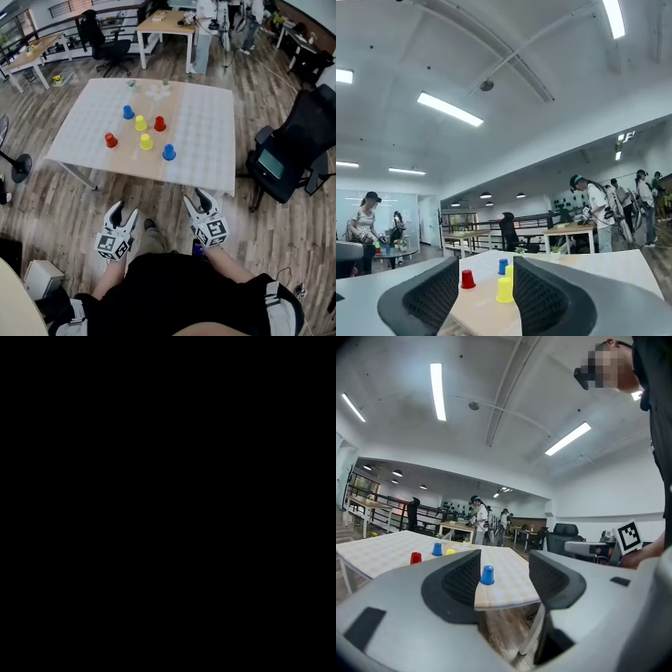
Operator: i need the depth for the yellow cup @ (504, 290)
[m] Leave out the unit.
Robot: 0.37
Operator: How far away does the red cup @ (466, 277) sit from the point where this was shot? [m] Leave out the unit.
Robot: 0.49
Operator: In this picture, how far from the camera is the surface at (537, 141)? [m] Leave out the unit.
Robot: 3.15
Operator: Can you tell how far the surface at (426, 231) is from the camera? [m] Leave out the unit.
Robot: 5.01
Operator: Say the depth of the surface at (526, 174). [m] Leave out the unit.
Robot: 5.79
